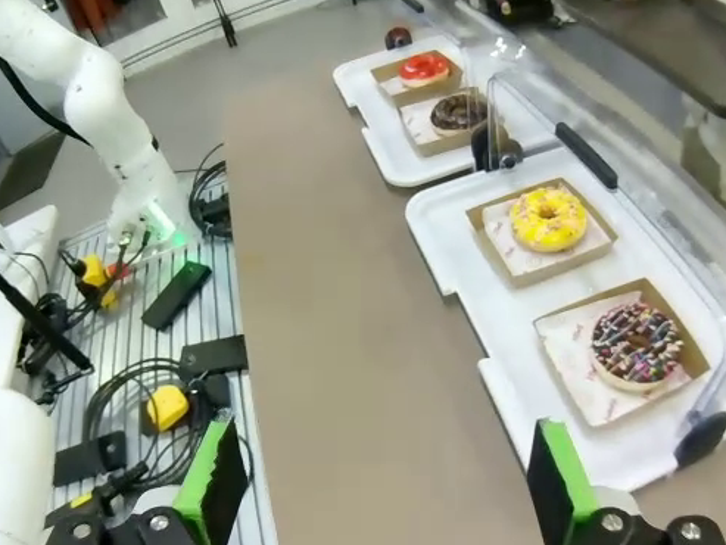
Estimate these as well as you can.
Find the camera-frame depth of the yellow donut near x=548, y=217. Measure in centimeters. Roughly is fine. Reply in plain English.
The camera sees the yellow donut near x=548, y=217 at a depth of 64 cm.
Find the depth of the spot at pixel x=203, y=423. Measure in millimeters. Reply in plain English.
The camera is separated from the spot at pixel x=203, y=423 by 729 mm.
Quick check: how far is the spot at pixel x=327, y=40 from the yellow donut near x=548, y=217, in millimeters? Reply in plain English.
The Euclidean distance from the spot at pixel x=327, y=40 to the yellow donut near x=548, y=217 measures 3048 mm.
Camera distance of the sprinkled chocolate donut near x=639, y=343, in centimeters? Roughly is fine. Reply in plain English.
Measured from the camera, the sprinkled chocolate donut near x=639, y=343 is 47 cm away.
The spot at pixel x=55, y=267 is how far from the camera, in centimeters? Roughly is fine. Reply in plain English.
In camera coordinates, the spot at pixel x=55, y=267 has a depth of 112 cm.
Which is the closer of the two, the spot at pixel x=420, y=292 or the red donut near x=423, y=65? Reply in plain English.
Looking at the spot at pixel x=420, y=292 and the red donut near x=423, y=65, what sits nearer the lens is the spot at pixel x=420, y=292.
